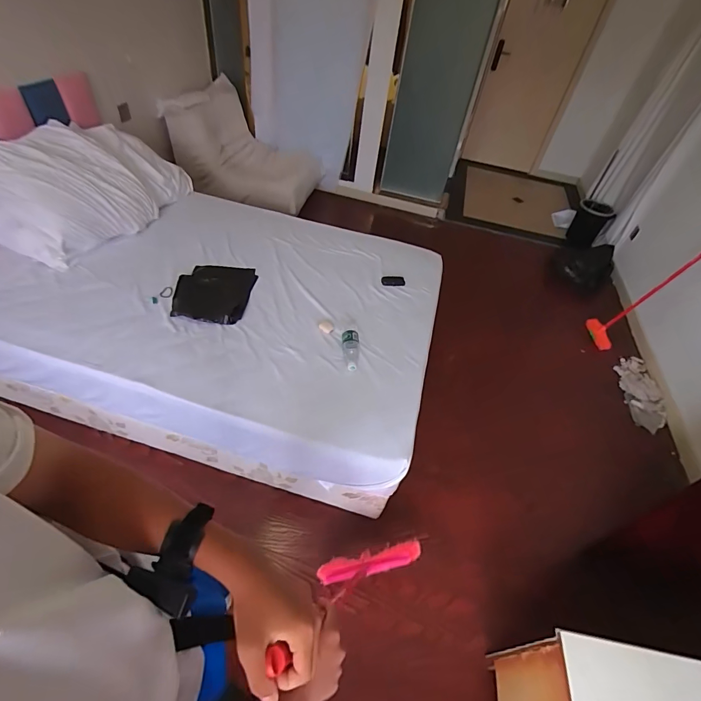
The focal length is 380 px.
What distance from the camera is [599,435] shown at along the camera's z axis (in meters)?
2.141

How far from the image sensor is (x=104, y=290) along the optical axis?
5.357 ft

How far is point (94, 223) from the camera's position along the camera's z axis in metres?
1.729

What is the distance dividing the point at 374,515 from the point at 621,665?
796 millimetres

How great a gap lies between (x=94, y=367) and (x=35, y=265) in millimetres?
813

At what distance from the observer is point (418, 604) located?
131.5 centimetres

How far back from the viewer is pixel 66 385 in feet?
4.534

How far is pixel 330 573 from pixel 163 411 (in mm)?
790

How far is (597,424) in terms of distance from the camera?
7.143 ft

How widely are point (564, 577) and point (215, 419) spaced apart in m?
1.242

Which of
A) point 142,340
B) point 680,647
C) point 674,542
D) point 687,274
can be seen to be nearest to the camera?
point 680,647

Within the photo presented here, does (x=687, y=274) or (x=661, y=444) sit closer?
(x=661, y=444)

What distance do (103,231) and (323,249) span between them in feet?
3.339

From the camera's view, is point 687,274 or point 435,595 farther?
point 687,274

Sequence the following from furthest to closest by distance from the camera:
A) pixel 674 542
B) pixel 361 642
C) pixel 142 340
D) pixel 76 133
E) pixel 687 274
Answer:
pixel 687 274
pixel 76 133
pixel 142 340
pixel 361 642
pixel 674 542

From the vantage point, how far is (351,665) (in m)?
1.249

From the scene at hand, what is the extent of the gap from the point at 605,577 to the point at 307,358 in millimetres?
1177

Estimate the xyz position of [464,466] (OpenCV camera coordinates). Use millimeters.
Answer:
(510, 517, 1710)

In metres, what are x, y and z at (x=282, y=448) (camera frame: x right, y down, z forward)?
(-0.230, 0.332, 1.299)

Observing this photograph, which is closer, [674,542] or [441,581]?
[674,542]

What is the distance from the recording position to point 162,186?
2174 mm

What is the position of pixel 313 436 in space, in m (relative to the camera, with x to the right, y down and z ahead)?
(-0.119, 0.279, 1.248)

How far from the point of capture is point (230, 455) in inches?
56.37
